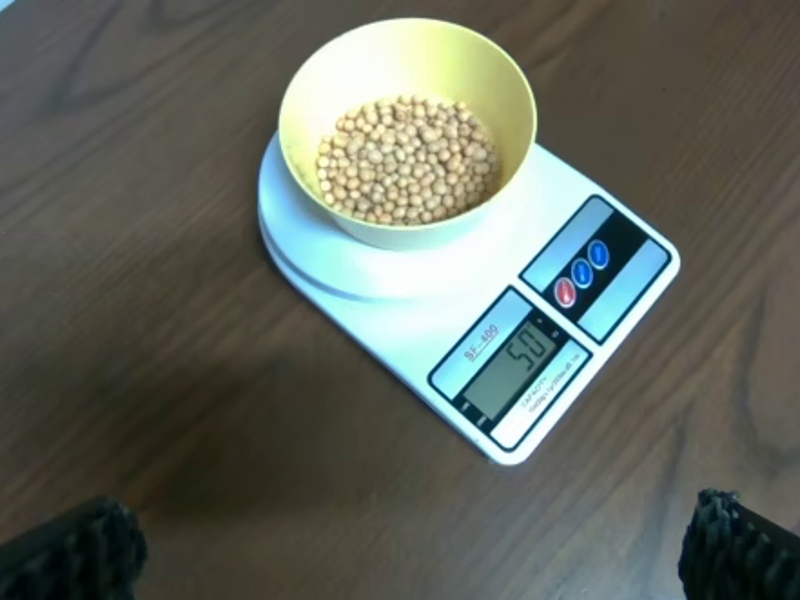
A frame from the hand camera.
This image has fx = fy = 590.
(1) What horizontal-and-vertical displacement aligns the gripper with the pale yellow bowl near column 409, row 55 in millimetres?
Solution: 4 left / 64 up
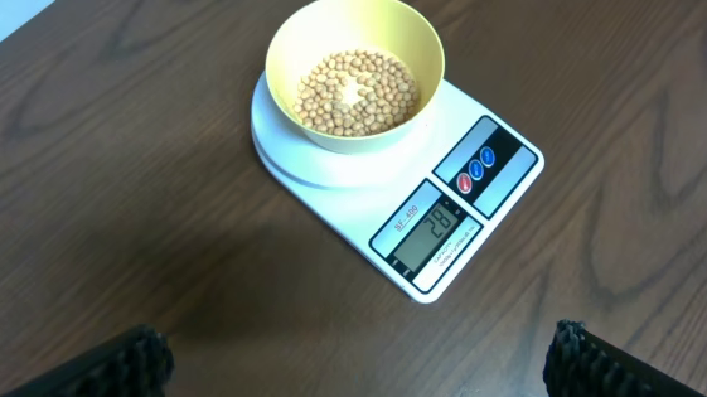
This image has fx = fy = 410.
(2) What horizontal-and-vertical displacement aligns the gripper with the pale yellow bowl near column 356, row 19 in millimetres?
Solution: 4 left / 64 up
